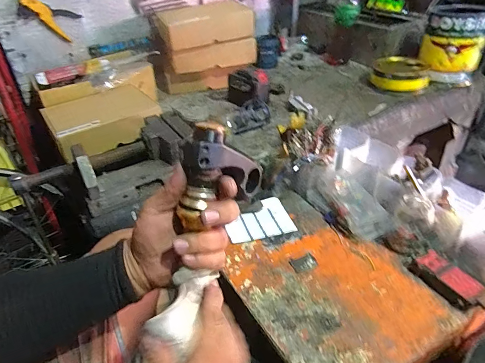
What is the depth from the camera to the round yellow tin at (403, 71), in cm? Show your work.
Opposite edges: (368, 73), (430, 79)
Physical size parallel to the image plane ≈ 19.5 cm
Size in pixels = √((430 − 368)² + (79 − 73)²) = 62 px
Focal length ≈ 350 px
Depth = focal length × physical size ÷ size in pixels = 350 × 19.5 ÷ 62 = 110.1 cm
